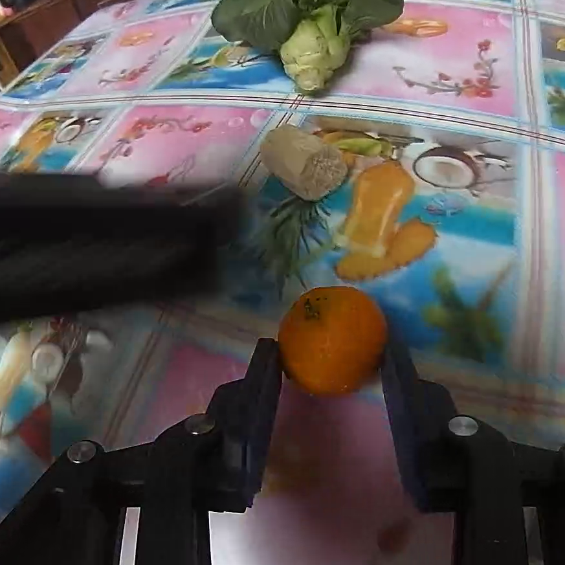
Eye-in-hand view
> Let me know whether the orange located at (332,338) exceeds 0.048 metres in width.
No
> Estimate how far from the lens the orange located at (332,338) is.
Somewhere near 108 millimetres.
